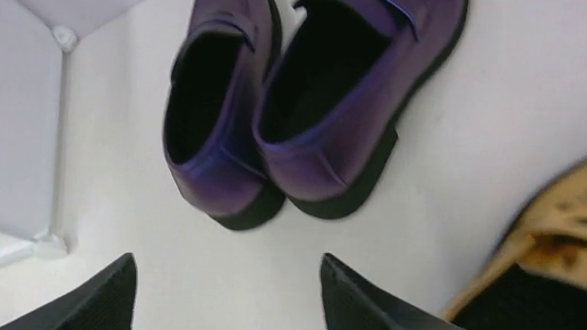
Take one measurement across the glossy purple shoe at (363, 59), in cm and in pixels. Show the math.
Real span ~ 9.5 cm
Endpoints: (301, 24), (415, 89)
Span in the image = sqrt((415 - 301)**2 + (89 - 24)**2) = 131 px
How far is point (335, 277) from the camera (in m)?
0.120
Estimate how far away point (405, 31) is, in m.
0.291
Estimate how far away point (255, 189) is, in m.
0.337
